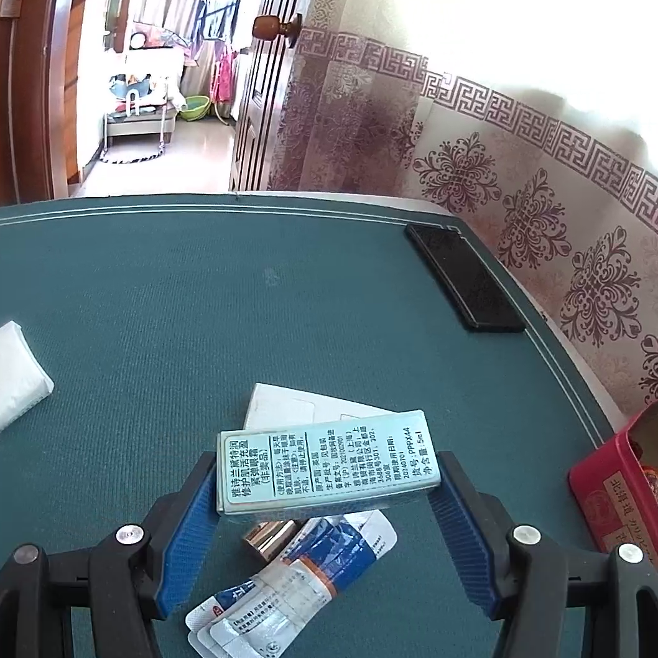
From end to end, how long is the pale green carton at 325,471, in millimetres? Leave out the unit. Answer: 62
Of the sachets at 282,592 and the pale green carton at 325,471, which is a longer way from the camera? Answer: sachets
